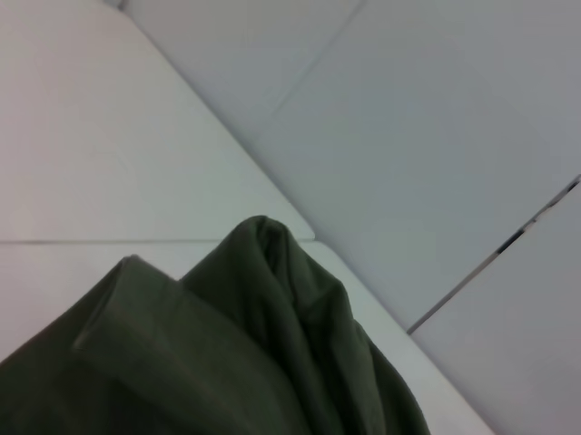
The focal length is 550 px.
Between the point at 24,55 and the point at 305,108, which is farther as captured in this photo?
the point at 305,108

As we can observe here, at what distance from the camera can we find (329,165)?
0.83m

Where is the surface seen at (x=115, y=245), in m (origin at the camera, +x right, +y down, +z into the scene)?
(-0.145, 0.020, 0.476)

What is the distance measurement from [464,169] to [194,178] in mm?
350

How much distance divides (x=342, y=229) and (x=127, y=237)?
0.39 metres

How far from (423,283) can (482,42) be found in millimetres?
324

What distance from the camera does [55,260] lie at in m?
0.41

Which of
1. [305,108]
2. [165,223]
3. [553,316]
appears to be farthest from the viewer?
[305,108]

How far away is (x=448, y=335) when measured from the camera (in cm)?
73.8

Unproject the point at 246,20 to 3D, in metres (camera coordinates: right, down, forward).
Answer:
(-0.062, -0.327, 0.902)

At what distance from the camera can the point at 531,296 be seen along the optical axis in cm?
68.8

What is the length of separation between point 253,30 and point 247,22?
0.063 ft

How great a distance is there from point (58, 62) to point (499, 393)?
68.6 centimetres

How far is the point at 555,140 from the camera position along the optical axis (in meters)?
0.68

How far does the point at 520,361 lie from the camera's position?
694 mm

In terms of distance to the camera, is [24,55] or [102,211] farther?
[24,55]

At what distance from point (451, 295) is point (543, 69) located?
30.5cm

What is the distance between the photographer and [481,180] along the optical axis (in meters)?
0.72

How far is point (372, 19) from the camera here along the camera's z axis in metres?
0.79

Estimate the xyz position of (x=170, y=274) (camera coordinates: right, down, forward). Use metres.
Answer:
(-0.102, 0.047, 0.495)

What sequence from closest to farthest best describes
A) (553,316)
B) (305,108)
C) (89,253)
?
(89,253), (553,316), (305,108)

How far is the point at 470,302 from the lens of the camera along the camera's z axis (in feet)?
2.37
